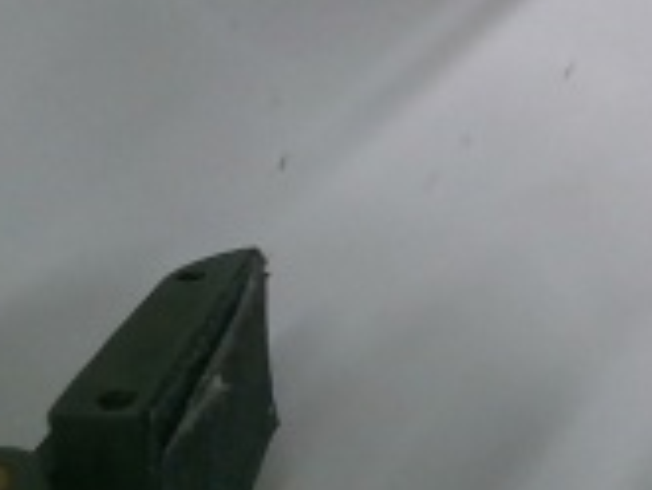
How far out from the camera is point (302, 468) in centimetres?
12.0

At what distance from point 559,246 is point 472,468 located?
0.039 m

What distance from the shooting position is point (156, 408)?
70 millimetres

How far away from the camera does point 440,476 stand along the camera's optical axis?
0.397 ft

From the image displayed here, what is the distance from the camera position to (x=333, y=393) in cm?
12.4

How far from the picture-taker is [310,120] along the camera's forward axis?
0.458 ft

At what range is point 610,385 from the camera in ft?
0.421

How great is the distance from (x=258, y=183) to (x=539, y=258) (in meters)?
0.046

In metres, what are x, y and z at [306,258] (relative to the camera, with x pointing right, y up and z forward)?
(-0.003, -0.002, 0.131)

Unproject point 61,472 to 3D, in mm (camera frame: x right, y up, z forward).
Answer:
(-20, -18, 69)

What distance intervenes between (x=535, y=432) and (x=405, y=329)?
0.081 feet

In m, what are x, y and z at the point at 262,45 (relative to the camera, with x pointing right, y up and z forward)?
(-0.010, 0.033, 0.143)

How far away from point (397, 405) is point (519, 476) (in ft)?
0.068

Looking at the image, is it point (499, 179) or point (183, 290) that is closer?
point (183, 290)

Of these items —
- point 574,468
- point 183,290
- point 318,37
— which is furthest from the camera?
point 318,37

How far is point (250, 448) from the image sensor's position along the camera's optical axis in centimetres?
9.2

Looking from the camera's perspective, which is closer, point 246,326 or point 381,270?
point 246,326

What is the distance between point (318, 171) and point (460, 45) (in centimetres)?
3.6

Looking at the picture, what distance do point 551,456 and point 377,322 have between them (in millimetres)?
33

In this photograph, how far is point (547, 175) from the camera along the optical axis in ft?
0.461

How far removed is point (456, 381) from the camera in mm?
126

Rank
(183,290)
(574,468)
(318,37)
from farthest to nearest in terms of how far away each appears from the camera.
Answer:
(318,37) → (574,468) → (183,290)
